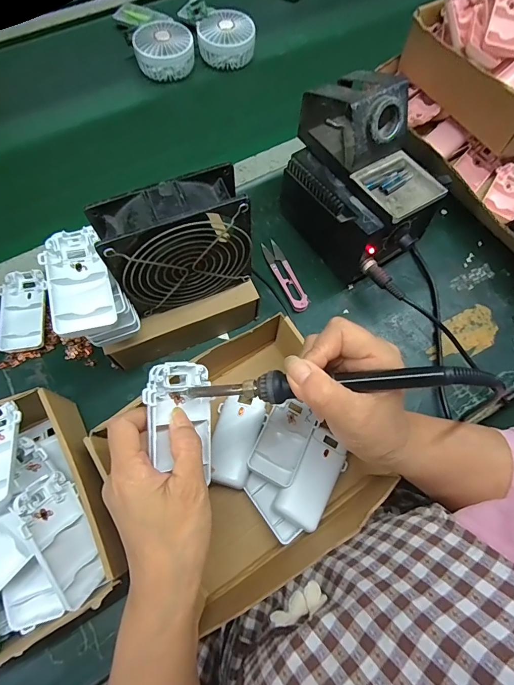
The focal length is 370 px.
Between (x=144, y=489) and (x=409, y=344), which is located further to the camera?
(x=409, y=344)

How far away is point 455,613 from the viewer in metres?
0.202

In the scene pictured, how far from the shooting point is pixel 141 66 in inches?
22.29

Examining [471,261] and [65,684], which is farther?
[471,261]

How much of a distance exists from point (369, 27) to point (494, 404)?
64.3cm

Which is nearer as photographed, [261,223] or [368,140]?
[368,140]

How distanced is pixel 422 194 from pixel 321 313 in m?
0.160

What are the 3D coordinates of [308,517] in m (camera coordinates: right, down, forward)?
(0.046, 0.158, 0.330)

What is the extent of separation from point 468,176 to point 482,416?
0.332 m

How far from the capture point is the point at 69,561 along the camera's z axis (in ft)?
0.897

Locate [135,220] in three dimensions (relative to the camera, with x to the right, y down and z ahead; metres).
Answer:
(-0.091, -0.091, 0.275)

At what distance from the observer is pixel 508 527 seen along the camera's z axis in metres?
0.233

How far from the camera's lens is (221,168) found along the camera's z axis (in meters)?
0.288

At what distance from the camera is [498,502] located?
24.9 cm

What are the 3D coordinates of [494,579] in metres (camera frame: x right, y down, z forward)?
(0.135, 0.136, 0.211)

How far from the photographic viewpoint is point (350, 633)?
21.9cm

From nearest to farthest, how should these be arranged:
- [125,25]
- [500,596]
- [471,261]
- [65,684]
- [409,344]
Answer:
1. [500,596]
2. [65,684]
3. [409,344]
4. [471,261]
5. [125,25]

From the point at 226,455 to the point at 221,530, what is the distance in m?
0.070

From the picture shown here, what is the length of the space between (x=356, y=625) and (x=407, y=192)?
374mm

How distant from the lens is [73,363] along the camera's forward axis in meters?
0.398

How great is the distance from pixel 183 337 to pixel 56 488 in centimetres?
18.1

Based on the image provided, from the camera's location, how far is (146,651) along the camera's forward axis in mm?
224

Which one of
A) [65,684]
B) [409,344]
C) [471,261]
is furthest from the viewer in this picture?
[471,261]
